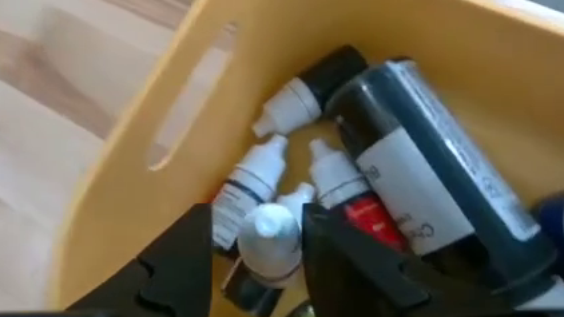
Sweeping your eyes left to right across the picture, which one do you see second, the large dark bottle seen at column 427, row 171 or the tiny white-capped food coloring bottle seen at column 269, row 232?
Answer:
the large dark bottle
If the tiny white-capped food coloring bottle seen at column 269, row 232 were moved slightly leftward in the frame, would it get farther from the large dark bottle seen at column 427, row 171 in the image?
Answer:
yes
